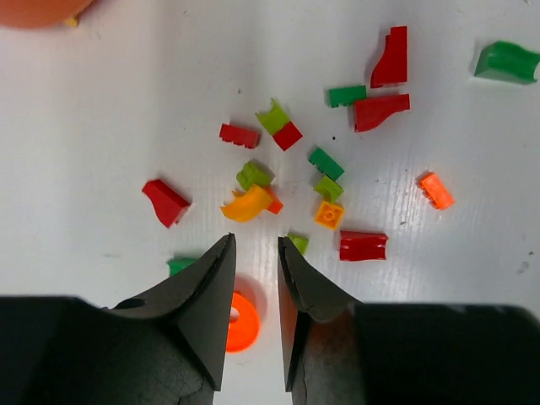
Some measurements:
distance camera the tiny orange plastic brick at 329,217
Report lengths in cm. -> 22.2 centimeters
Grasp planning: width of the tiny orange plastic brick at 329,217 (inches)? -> 0.6 inches
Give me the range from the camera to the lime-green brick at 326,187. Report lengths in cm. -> 21.3 centimeters
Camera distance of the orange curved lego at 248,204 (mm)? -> 216 millimeters
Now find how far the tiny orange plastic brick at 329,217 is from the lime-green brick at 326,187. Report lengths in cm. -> 2.2 centimeters
